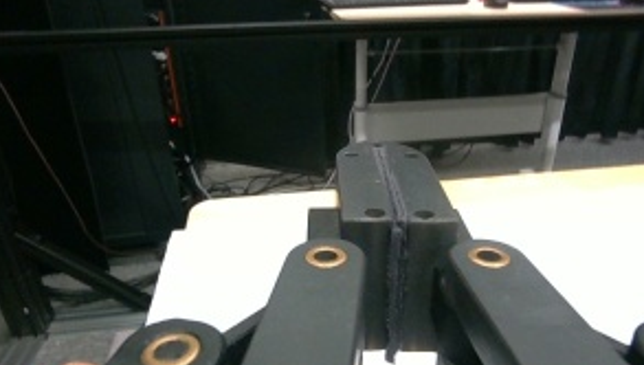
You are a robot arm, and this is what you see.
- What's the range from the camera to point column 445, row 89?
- 7.0 ft
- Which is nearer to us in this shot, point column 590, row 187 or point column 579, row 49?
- point column 590, row 187
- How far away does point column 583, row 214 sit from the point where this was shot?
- 1.4 ft
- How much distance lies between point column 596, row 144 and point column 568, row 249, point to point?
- 7.9 ft
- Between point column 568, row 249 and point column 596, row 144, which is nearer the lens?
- point column 568, row 249
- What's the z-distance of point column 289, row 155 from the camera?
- 6.9 ft
